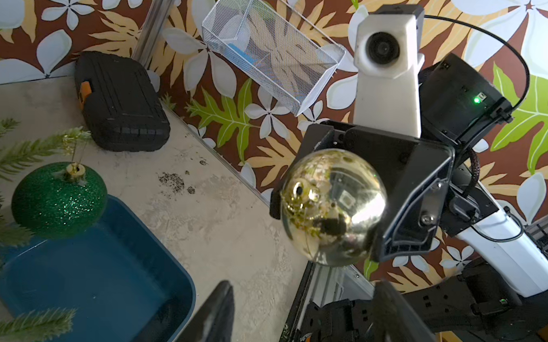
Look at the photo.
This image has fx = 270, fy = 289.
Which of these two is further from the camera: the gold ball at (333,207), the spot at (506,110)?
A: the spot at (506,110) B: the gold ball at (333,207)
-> A: the spot at (506,110)
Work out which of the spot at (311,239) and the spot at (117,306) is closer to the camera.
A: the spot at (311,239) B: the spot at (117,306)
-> A: the spot at (311,239)
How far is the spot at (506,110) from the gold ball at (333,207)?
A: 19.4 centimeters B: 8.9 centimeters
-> A: 19.4 centimeters
